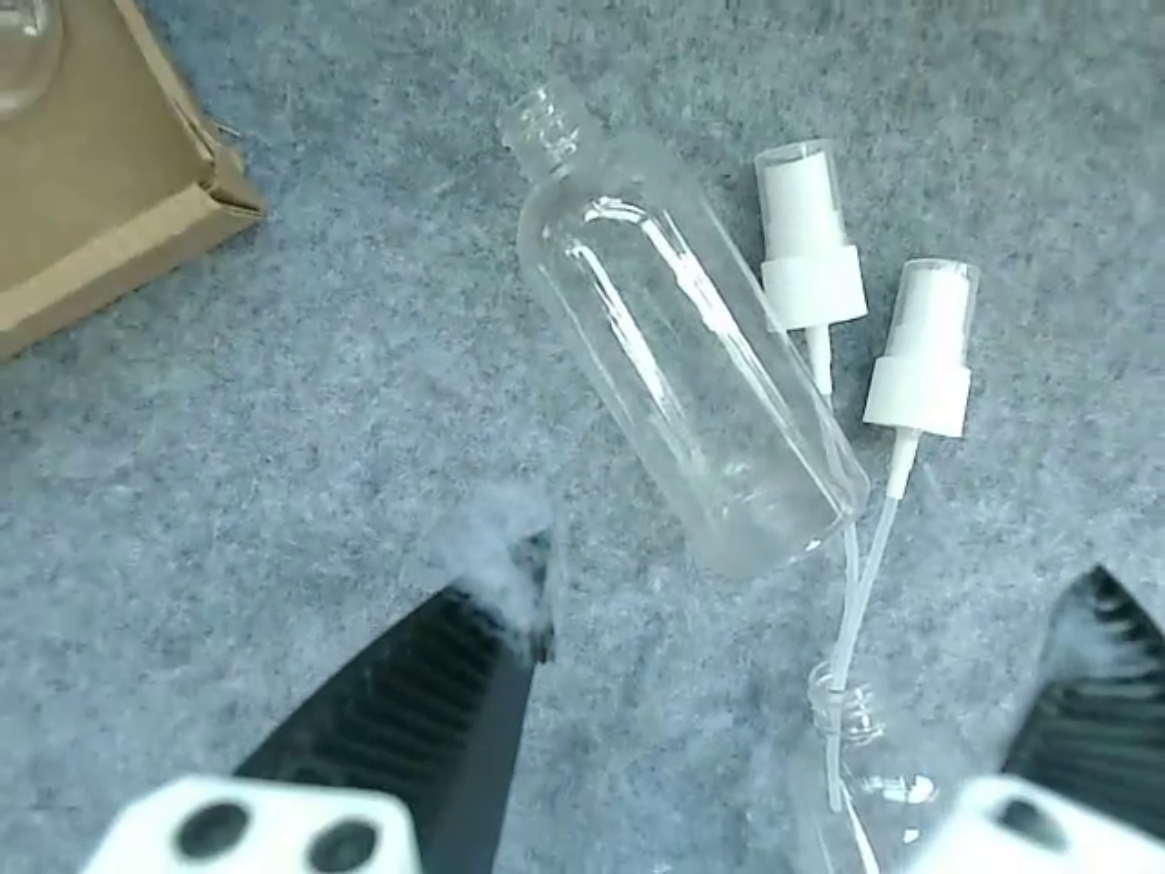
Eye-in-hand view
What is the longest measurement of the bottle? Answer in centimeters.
The span of the bottle along its longest direction is 13.4 cm.
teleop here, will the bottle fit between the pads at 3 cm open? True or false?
False
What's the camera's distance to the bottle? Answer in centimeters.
The distance from the camera to the bottle is 20.4 cm.
